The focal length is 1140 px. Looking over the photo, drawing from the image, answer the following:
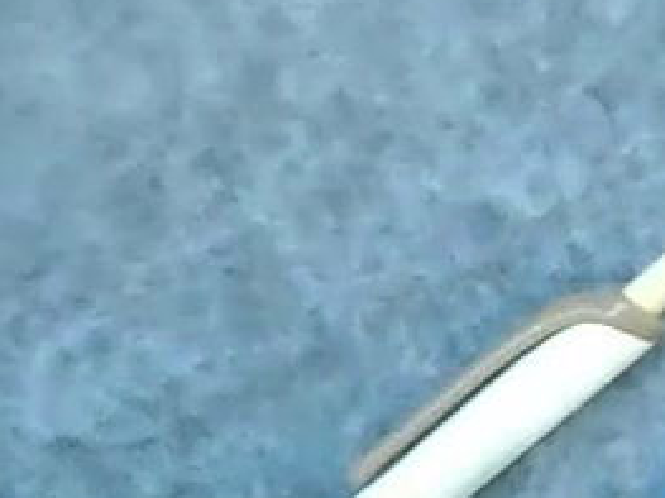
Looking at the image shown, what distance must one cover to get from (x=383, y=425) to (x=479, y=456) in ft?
0.057

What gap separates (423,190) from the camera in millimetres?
160

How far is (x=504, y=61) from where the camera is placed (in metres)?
0.154

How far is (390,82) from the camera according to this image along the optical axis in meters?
0.159

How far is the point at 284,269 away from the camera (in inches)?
6.60

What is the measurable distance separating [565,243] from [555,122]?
17mm

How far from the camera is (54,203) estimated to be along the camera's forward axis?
0.581ft

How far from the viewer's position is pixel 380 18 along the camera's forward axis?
15.9cm

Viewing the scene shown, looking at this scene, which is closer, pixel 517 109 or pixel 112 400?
pixel 517 109

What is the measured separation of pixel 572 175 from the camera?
6.04 inches

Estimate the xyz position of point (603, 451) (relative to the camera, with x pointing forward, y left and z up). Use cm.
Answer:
(15.7, -3.8, -2.9)

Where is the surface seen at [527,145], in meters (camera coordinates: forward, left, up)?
(0.155, -0.026, 0.014)

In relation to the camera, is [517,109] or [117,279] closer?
[517,109]

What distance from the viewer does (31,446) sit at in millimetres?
184

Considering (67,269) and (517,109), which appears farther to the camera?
(67,269)

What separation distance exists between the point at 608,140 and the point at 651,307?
0.076ft

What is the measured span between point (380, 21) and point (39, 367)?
0.074m

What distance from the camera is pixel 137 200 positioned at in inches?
6.81

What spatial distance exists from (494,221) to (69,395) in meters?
0.071

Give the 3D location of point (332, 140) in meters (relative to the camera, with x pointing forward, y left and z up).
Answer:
(0.163, 0.000, 0.015)

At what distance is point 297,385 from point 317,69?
0.149ft
